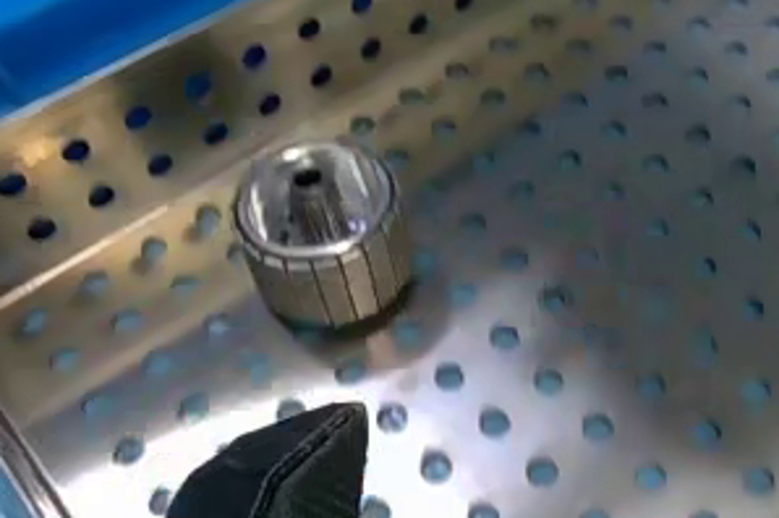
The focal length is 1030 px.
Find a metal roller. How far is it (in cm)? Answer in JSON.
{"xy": [320, 221], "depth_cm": 21.1}
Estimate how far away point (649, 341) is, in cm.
22.4
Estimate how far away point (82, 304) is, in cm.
23.2
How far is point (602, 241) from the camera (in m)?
0.240
